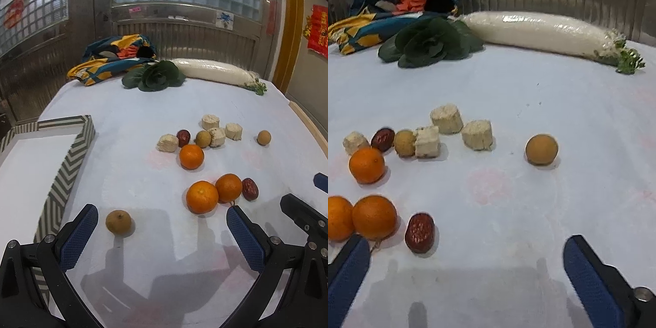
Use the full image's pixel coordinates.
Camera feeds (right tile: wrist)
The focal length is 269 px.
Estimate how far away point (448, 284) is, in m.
0.158
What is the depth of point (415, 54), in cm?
41.7
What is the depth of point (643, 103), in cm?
29.9
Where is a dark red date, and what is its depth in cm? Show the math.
Position in the image: (419, 232)
Edge pixels: (405, 231), (436, 236)
Span in the image = sqrt((436 - 405)^2 + (236 - 231)^2) = 31 px
Real span ≈ 2.0 cm
Depth = focal length * real span / span in the image = 269 * 2.0 / 31 = 17.4 cm
